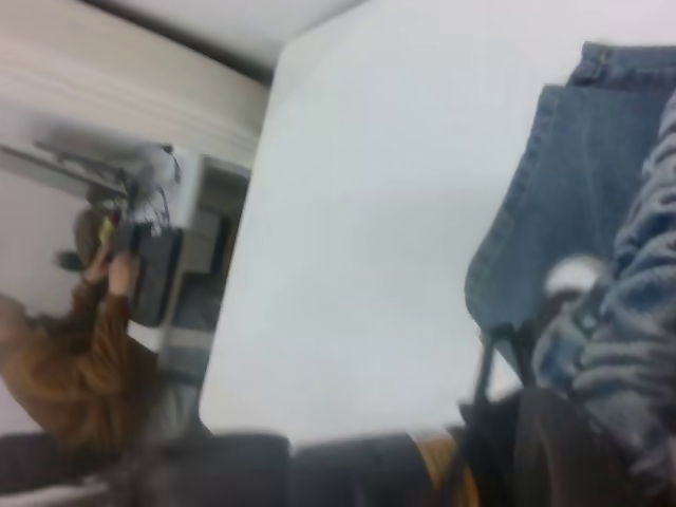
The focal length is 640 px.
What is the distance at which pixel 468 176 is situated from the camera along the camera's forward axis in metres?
0.556

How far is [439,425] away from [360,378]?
125mm

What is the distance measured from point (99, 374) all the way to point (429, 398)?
1.946m

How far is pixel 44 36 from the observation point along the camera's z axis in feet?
3.359

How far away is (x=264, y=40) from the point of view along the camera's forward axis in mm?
1064

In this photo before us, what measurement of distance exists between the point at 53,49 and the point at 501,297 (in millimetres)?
875

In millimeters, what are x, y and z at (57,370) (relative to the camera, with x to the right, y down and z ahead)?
(-966, 389, 2278)

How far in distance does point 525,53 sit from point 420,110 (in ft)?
0.446

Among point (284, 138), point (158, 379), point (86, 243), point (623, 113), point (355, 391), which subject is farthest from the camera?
point (86, 243)

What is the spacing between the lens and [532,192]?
459 millimetres

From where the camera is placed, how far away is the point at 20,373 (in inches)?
89.57

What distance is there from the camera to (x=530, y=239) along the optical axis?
454 millimetres

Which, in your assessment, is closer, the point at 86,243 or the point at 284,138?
the point at 284,138

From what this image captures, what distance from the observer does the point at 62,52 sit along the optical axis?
103.5 centimetres

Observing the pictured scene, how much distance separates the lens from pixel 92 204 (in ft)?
10.622

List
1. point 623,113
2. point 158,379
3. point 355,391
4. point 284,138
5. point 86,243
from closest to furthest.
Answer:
point 623,113 → point 355,391 → point 284,138 → point 158,379 → point 86,243

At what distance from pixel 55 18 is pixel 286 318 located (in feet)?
2.098

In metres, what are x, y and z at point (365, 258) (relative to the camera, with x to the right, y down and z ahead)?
(0.035, -0.001, 0.669)

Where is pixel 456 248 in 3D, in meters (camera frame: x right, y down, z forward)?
(0.106, -0.009, 0.546)

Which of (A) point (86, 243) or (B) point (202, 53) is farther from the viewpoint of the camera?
(A) point (86, 243)

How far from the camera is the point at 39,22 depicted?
101.9cm

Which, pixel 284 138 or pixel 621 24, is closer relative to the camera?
pixel 621 24

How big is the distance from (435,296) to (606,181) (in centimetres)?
19.0
